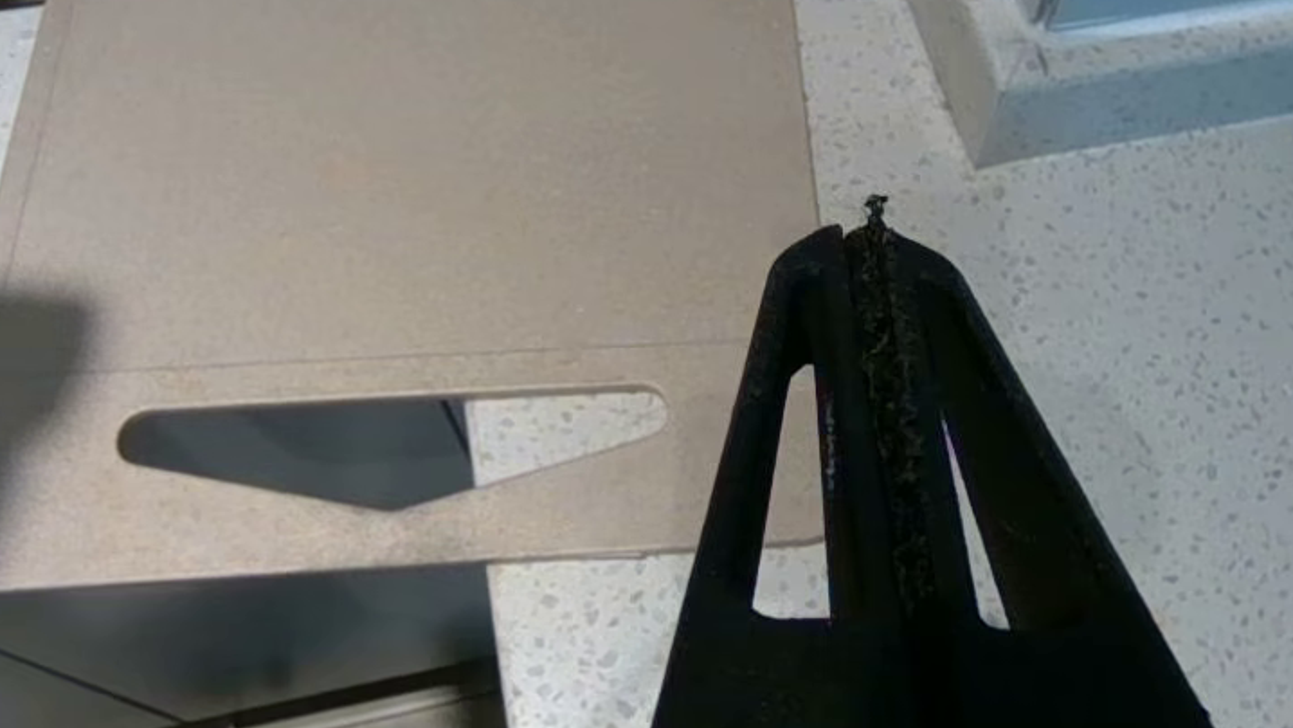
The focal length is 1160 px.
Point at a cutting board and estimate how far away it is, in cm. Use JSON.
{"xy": [407, 166], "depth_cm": 36.9}
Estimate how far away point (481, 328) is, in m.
0.34
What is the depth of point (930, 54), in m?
0.40
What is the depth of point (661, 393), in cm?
33.8
